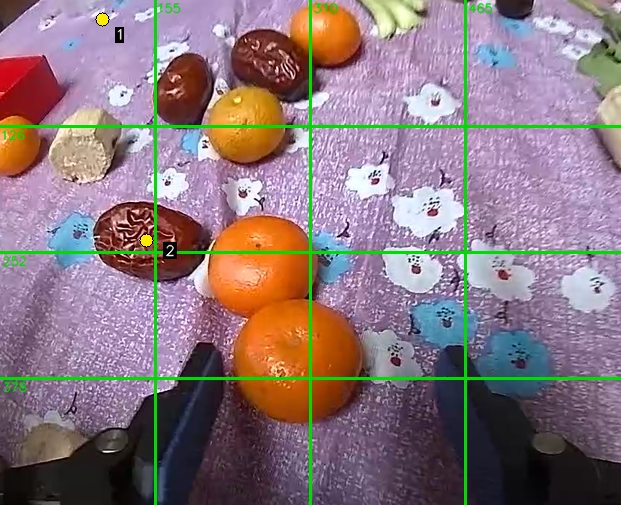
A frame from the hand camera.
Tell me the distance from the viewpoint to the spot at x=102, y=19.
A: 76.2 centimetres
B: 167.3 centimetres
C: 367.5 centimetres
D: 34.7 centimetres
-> D: 34.7 centimetres
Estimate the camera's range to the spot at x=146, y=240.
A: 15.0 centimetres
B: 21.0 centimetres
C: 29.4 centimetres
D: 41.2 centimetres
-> A: 15.0 centimetres
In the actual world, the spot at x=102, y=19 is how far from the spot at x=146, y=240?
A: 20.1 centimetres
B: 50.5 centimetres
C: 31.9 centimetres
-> C: 31.9 centimetres
